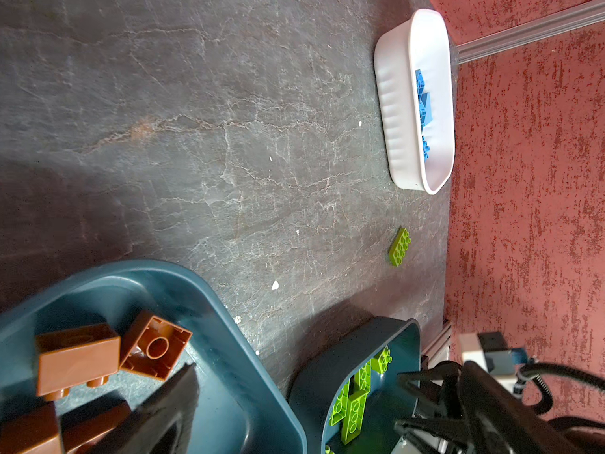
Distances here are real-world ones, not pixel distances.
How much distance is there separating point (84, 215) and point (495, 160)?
84.3cm

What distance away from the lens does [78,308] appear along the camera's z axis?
17.5 centimetres

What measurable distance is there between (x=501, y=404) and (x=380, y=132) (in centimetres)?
39.9

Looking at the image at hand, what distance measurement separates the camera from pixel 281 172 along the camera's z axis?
280 millimetres

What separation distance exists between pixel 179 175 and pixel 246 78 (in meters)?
0.10

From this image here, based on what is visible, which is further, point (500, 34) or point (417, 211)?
point (500, 34)

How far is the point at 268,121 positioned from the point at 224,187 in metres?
0.08

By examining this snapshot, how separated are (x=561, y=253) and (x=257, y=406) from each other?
0.75 metres

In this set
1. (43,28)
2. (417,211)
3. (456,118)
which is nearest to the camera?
(43,28)

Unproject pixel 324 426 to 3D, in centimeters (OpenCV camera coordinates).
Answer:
(2.2, 17.4, 24.8)

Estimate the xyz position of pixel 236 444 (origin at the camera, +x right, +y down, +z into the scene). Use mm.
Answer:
(-60, 189, 256)

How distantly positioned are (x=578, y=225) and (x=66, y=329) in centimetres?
88.0

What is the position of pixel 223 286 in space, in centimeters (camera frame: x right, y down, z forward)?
(-6.8, 4.8, 24.3)

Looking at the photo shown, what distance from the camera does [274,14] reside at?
26.1cm

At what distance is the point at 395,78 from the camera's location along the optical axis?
14.19 inches

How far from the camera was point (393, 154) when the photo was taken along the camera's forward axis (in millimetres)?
414

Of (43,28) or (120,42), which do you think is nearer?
(43,28)

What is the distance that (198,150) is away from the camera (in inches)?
8.69

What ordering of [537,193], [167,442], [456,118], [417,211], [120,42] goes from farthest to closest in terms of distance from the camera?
[456,118] > [537,193] > [417,211] > [120,42] > [167,442]

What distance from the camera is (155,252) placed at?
20.5cm

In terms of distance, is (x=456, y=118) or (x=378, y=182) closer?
(x=378, y=182)

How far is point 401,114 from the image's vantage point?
0.38 meters

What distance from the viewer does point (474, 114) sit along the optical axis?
2.314ft
